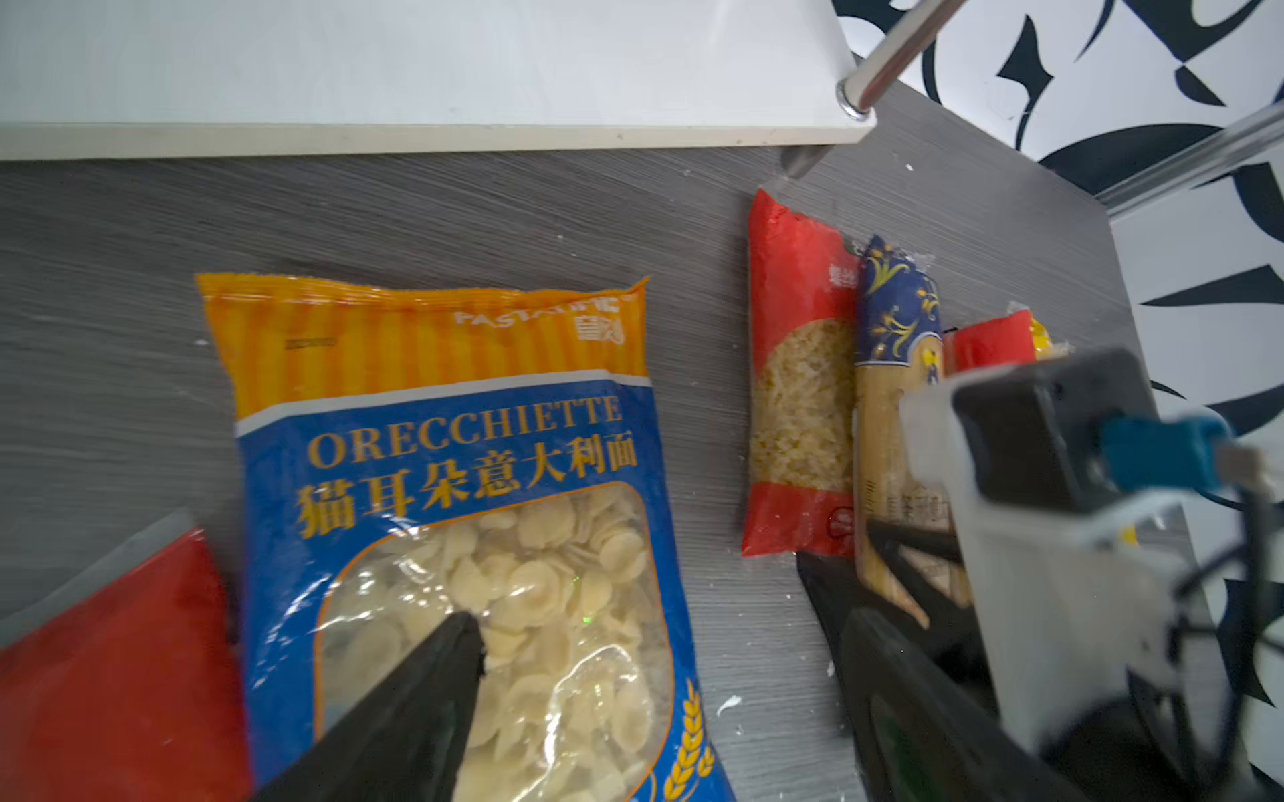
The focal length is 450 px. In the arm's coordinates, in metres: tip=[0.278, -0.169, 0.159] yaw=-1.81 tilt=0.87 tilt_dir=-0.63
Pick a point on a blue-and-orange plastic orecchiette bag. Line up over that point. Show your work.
Blue-and-orange plastic orecchiette bag: pixel (451, 430)
Spot straight below the gripper: (556, 596)
Offset right in the picture ≈ -0.045 m
Offset up in the picture ≈ 0.057 m
Picture right, in the arm's axes = (cos(yaw), sin(yaw)) = (cos(-1.81), sin(-1.81)) = (-0.237, -0.972)
Picture up, in the arm's axes = (-sin(yaw), cos(yaw)) = (0.972, -0.237)
Move = offset right · picture right + offset up · picture up = -0.045 · (-0.237, -0.972) + 0.057 · (0.972, -0.237) = (0.066, 0.030) m
New position = tip + move = (0.278, -0.169) + (0.066, 0.030) = (0.344, -0.139) m
Distance to move = √(0.066² + 0.030²) = 0.072 m
Lined up before the move (within 0.02 m)? 0.072 ≥ 0.02, so no
